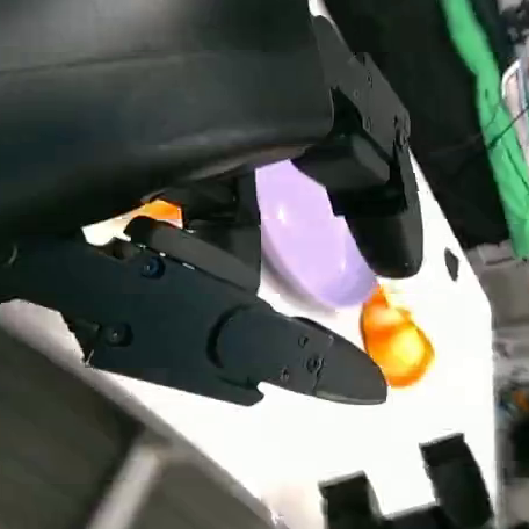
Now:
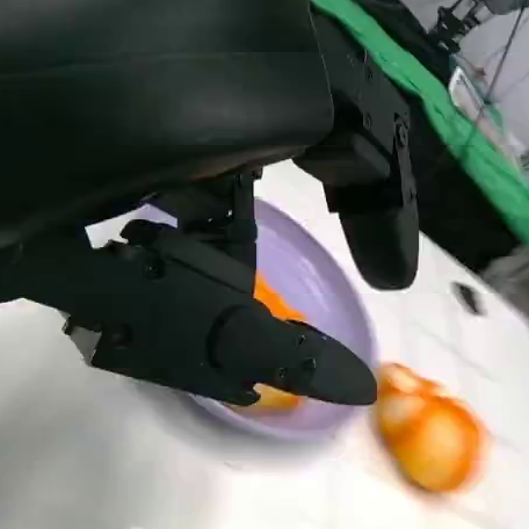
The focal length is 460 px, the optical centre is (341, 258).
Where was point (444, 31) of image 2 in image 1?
[518, 22]
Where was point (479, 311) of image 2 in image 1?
[456, 276]
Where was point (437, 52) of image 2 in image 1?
[505, 38]
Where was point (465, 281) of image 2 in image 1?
[454, 250]
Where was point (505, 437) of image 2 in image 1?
[443, 375]
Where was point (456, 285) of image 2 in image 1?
[446, 250]
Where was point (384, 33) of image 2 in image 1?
[467, 2]
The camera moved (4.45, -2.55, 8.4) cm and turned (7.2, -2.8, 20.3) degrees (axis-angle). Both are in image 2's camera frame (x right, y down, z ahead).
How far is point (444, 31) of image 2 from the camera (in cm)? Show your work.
In image 1: (518, 22)
Lens distortion: small
Without the rotation = (518, 22) rotated by (-7.2, 2.8, -20.3) degrees = (453, 40)
Shift in x = 453 - 444 = 9 px, too small to triangulate
Depth by eye ~ 121.3 cm
